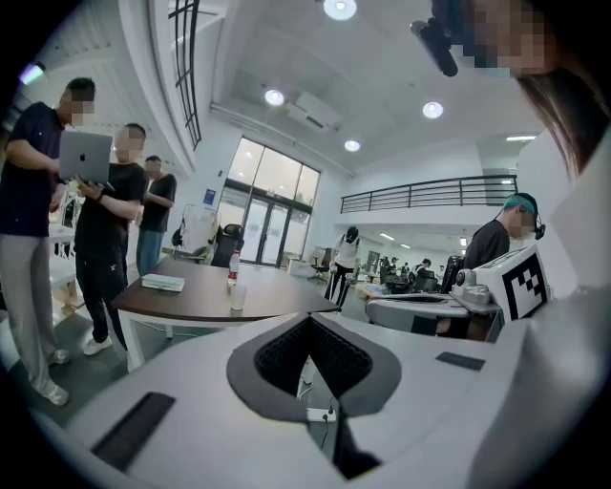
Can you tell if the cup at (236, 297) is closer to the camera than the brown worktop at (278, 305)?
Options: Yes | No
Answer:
Yes
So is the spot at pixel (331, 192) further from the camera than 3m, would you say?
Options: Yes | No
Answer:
Yes
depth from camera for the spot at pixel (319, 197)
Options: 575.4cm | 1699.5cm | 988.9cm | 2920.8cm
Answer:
575.4cm
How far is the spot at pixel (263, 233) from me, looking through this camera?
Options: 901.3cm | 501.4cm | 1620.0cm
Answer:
501.4cm
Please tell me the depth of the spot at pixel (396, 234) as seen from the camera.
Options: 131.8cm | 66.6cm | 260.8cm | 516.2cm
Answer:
516.2cm
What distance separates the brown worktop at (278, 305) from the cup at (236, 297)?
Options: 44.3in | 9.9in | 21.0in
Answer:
9.9in
